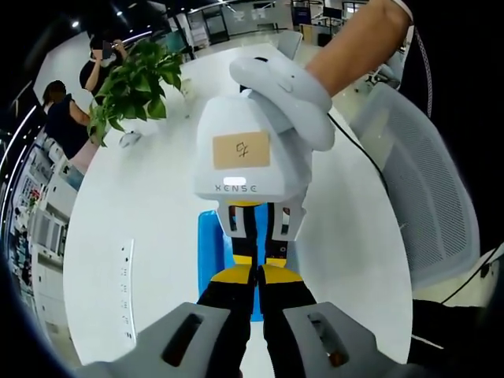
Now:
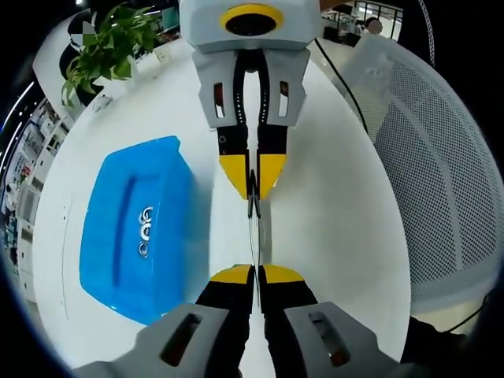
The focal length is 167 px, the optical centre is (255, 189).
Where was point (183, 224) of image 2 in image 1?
hidden
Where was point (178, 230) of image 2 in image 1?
hidden
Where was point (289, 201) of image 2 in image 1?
[338, 231]
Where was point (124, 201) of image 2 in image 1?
[218, 244]
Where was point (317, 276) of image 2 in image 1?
[356, 269]
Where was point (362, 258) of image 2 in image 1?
[378, 257]
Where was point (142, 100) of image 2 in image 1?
[187, 144]
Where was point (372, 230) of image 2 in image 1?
[383, 240]
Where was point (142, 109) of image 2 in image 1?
[194, 156]
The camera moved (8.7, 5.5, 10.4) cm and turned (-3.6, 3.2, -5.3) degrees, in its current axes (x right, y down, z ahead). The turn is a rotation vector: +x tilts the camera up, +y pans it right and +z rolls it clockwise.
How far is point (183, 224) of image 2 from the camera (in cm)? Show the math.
Match in image 1: hidden, so can't triangulate
Estimated depth ≈ 15.5 cm
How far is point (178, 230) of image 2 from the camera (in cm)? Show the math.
Match in image 1: hidden, so can't triangulate
Estimated depth ≈ 14.1 cm
